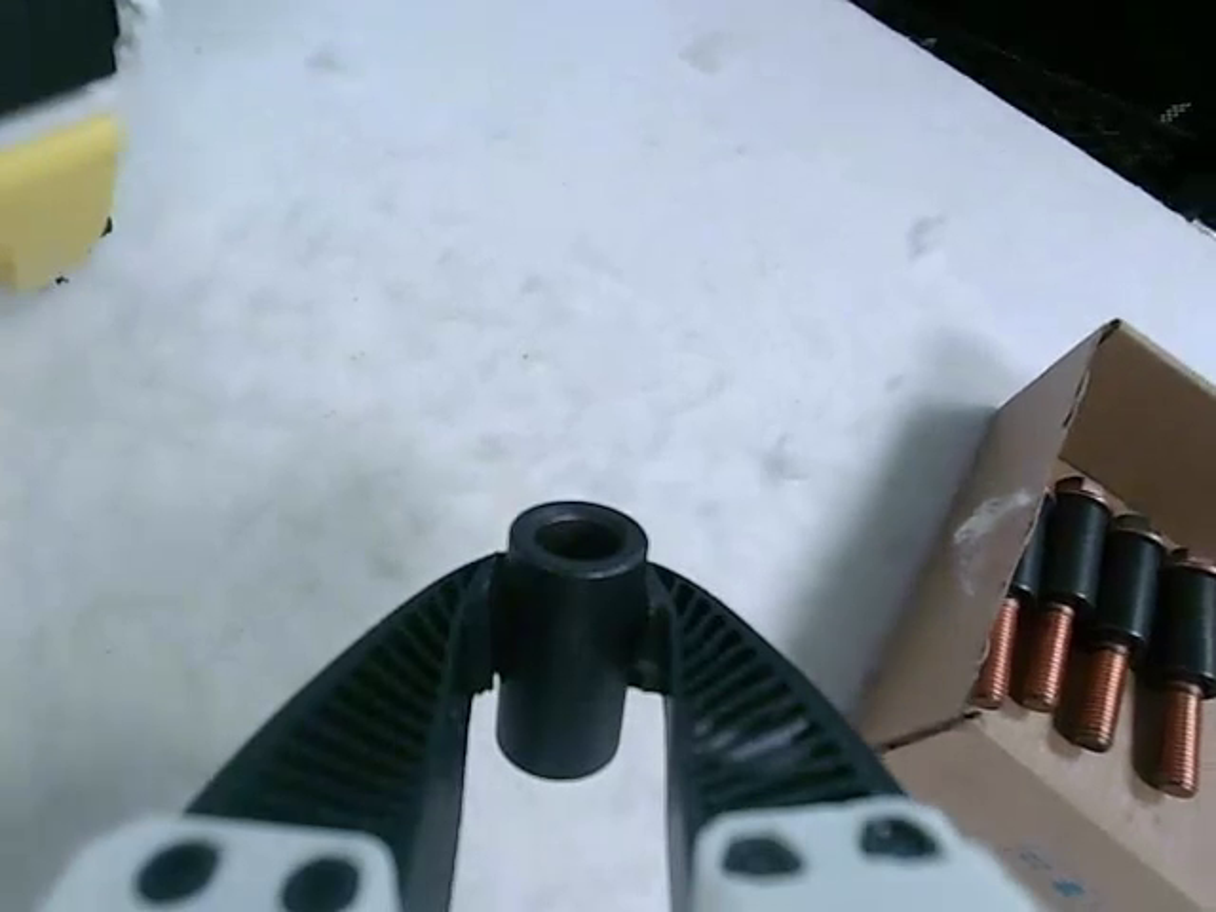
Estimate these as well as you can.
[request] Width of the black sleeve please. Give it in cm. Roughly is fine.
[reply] 2 cm
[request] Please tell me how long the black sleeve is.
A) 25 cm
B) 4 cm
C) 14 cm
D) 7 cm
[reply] B) 4 cm
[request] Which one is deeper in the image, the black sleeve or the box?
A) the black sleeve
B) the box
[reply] B) the box
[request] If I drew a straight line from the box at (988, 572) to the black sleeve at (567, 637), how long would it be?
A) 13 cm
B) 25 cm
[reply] A) 13 cm
